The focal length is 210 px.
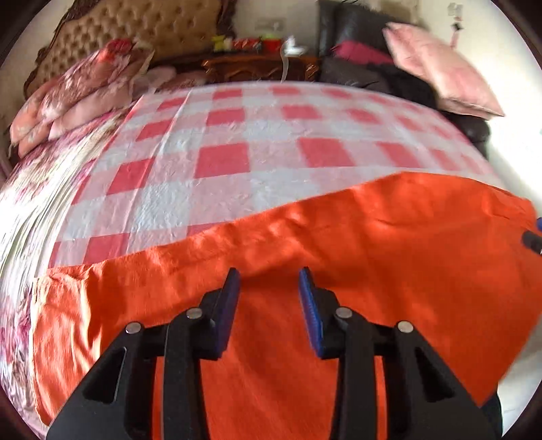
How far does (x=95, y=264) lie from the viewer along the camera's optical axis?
128mm

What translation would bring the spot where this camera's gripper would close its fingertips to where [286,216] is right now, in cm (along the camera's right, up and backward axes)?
(1.1, 3.9, -1.5)

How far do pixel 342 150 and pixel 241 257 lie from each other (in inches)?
6.85

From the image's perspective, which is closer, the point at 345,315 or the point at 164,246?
the point at 345,315

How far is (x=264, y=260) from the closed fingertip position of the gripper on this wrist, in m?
0.011

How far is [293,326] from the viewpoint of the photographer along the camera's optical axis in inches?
4.33

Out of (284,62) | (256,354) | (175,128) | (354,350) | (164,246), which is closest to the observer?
(354,350)

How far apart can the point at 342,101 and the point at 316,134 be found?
0.166 m

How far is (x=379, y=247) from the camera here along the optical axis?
13.6 cm

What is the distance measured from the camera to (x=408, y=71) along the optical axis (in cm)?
58.0

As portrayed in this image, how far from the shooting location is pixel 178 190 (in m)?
0.181

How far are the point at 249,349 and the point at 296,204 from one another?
101mm

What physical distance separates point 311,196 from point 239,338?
127mm

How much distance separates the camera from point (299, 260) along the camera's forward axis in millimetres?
133

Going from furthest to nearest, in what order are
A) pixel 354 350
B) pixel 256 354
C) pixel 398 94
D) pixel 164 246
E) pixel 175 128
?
pixel 398 94 > pixel 175 128 > pixel 164 246 > pixel 256 354 > pixel 354 350

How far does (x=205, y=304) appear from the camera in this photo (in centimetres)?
8.1

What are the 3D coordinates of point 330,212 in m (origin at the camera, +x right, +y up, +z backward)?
(0.043, 0.008, -0.148)

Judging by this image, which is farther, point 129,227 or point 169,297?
point 129,227

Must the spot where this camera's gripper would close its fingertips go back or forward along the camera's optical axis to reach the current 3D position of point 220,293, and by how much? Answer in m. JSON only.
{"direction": "back", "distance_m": 0.042}

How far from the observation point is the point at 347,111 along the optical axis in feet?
0.987

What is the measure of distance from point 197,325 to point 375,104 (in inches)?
18.65

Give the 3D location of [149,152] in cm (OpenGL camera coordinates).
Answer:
(-15.5, 9.0, -22.3)

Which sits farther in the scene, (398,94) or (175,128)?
(398,94)

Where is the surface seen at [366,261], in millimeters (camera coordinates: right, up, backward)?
(66, -27, -132)

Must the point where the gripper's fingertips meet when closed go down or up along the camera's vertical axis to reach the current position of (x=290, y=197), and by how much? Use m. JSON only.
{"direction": "up", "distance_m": 0.056}

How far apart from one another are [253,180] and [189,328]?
14.7 cm

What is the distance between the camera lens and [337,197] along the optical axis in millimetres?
152
